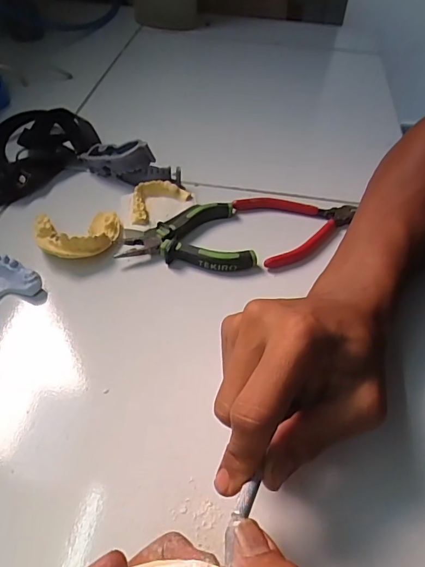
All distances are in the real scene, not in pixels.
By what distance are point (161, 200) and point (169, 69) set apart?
545mm

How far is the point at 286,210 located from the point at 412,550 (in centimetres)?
29.0

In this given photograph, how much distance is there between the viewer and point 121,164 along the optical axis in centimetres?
42.4

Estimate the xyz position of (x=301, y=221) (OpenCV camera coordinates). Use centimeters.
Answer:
(8.6, -6.0, 42.0)

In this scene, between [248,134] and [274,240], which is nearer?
[274,240]

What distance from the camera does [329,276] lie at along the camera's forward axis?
0.316 meters

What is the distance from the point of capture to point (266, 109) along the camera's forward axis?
1077 mm

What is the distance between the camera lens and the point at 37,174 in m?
0.431

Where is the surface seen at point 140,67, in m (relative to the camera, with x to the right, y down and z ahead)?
(-0.138, -0.411, 0.831)

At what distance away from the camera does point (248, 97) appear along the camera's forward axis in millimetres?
1000

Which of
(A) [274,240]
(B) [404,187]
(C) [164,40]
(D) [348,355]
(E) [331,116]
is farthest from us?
(E) [331,116]

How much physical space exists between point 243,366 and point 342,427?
0.195 feet

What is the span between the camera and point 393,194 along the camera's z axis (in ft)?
1.132

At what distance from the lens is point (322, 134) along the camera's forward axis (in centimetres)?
134.0

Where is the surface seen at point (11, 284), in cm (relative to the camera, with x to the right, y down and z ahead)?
(-15.8, 0.1, 34.3)

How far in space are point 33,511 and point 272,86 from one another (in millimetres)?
987

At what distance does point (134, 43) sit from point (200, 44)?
117 mm

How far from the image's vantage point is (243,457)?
0.208 m

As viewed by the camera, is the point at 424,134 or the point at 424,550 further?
the point at 424,134

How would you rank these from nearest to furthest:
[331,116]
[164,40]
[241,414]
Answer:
[241,414]
[164,40]
[331,116]

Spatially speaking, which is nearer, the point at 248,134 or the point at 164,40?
the point at 164,40

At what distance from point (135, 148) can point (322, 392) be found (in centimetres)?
29.0

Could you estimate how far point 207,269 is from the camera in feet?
1.198
